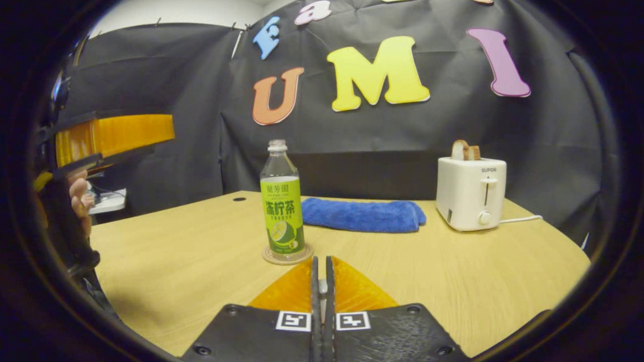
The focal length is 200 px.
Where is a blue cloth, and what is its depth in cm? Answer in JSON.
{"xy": [397, 216], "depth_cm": 42.3}
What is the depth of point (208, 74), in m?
0.942
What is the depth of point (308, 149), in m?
0.743
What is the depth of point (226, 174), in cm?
100.7
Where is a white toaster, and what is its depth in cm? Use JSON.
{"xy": [471, 179], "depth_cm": 29.7}
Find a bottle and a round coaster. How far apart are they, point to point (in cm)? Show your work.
Bottle: at (280, 178), depth ≈ 27.2 cm
Round coaster: at (307, 252), depth ≈ 31.9 cm
Difference across the image ≈ 15.2 cm
Depth difference = 31.9 − 27.2 = 4.7 cm
Distance = √(difference across the image² + depth difference²) = √(15.2² + 4.7²) = 15.9 cm
